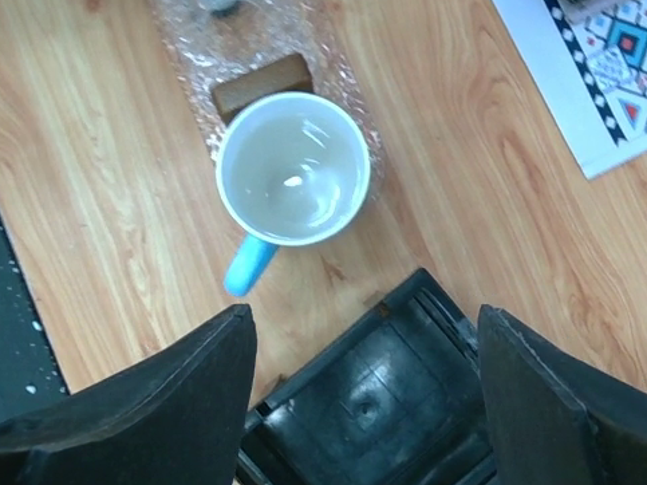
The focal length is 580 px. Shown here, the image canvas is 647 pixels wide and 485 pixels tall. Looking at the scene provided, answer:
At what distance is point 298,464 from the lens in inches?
15.93

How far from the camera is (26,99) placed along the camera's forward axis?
430 millimetres

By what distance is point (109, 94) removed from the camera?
0.43m

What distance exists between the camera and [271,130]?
1.099ft

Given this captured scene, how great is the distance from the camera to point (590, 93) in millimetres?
415

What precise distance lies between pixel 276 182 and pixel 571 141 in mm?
220

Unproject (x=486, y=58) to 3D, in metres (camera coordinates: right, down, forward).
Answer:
(0.122, -0.137, 0.421)

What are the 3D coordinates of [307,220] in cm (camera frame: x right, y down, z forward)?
(-0.9, -1.3, 35.8)

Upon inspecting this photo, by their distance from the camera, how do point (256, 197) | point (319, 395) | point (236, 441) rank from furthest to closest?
point (319, 395), point (256, 197), point (236, 441)

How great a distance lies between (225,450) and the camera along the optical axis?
0.392 ft

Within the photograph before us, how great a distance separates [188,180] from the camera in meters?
0.42

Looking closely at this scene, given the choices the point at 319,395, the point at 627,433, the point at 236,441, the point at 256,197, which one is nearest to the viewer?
the point at 627,433

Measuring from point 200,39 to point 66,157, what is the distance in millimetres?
128

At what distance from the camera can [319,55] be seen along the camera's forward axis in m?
0.42

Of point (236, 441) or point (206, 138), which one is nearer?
point (236, 441)

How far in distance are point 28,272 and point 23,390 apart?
82 mm

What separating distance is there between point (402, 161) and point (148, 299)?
0.21 m

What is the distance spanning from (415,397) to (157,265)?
206 millimetres

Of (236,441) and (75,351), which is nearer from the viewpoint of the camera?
(236,441)

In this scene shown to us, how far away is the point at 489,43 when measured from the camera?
42.1 cm

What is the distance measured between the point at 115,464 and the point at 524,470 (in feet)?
0.23

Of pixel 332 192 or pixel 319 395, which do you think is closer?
pixel 332 192

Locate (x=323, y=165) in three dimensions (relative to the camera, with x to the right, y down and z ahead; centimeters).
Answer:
(0.1, -4.9, 37.1)
